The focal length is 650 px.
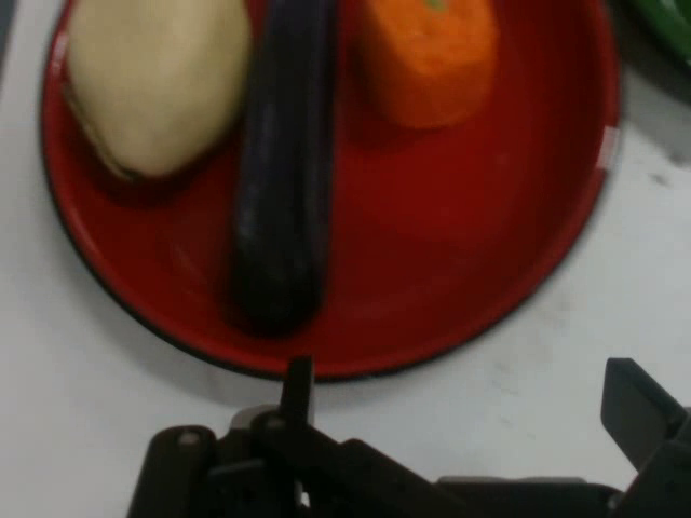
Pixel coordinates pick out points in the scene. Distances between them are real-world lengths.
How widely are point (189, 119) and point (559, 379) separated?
18.9cm

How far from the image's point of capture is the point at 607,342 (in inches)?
10.88

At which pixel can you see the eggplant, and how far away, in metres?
(281, 183), 0.260 metres

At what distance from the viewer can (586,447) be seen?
27.0cm

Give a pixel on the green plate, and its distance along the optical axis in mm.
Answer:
(664, 17), 265 mm

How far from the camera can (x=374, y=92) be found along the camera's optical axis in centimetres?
29.3

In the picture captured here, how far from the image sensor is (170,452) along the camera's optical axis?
0.384 ft

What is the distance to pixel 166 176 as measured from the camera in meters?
0.294

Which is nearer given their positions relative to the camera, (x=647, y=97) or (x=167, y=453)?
(x=167, y=453)

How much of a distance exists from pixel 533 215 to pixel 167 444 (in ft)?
0.655

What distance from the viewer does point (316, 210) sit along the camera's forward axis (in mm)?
266

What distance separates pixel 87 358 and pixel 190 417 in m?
0.056

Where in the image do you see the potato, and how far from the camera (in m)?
(156,86), 0.260 m

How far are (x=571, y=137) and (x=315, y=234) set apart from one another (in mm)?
113

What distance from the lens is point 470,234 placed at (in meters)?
0.287

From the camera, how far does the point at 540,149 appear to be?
0.285m

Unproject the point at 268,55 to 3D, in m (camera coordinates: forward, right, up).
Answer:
(0.272, -0.032, 0.084)

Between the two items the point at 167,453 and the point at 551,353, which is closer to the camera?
the point at 167,453

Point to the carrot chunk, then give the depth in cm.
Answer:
(431,54), 25.7 cm

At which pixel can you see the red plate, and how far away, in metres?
[465,248], 0.286 metres

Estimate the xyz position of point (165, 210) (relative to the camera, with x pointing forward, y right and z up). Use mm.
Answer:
(304, -84, 22)
